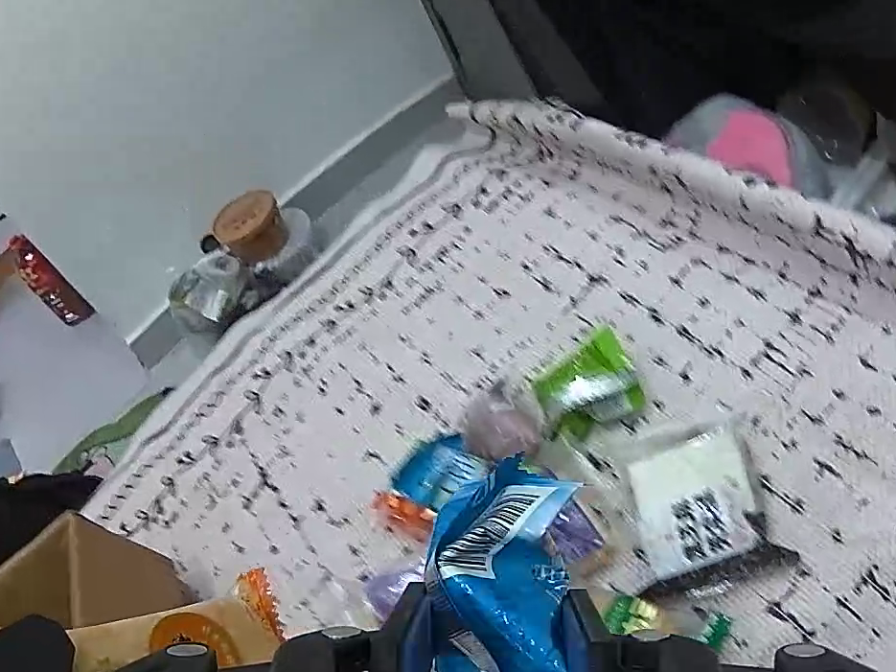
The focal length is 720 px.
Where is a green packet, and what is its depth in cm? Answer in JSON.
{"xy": [593, 383], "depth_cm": 32.8}
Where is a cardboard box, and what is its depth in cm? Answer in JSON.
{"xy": [77, 574], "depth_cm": 30.0}
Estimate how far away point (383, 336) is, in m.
0.436
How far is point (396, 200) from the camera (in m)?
0.510
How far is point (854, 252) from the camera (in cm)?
29.5
